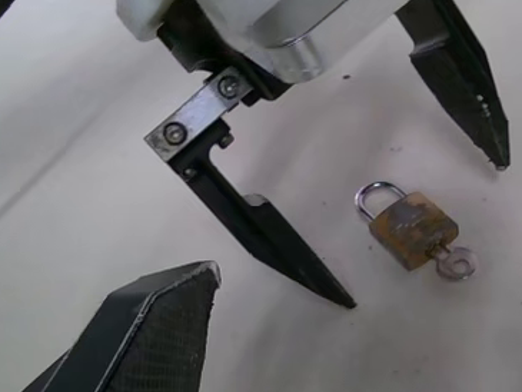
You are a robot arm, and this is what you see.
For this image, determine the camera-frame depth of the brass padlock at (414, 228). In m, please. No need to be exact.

0.20 m

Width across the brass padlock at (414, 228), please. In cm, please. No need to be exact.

2 cm

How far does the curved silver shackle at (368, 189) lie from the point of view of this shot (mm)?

216 mm

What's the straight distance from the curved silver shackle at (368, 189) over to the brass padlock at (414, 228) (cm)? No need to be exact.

3 cm

